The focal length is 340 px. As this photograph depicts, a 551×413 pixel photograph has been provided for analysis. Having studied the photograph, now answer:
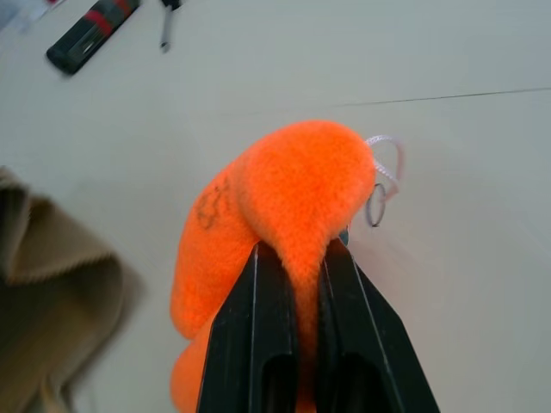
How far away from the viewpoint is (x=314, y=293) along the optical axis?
72 mm

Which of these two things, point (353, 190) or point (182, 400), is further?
point (182, 400)

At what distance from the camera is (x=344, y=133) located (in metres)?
0.09

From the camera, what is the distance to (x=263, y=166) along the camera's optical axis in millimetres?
91

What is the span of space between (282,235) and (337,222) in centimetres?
1.5

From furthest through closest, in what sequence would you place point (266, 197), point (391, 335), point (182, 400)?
point (182, 400) → point (266, 197) → point (391, 335)

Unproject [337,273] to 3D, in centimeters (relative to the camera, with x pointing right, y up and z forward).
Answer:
(1.4, -1.4, 7.1)

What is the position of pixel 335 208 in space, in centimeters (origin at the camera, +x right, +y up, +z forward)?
(1.6, -0.1, 8.3)

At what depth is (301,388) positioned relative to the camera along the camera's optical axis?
6.7cm

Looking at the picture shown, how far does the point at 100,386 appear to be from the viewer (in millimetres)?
171

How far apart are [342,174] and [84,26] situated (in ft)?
1.49

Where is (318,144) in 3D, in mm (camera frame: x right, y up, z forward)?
(13, 17, 91)

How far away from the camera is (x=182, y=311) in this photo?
0.12m

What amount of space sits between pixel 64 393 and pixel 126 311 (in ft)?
0.17

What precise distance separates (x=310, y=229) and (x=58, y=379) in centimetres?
18.2

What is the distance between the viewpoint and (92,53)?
41.6 cm

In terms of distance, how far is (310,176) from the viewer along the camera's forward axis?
86 mm

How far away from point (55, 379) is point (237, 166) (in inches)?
6.60

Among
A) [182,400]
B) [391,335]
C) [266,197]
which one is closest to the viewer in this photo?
[391,335]

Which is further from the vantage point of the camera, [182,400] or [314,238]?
[182,400]

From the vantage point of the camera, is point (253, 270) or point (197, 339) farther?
point (197, 339)

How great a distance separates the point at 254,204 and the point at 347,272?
1.17 inches

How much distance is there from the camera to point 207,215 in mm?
109
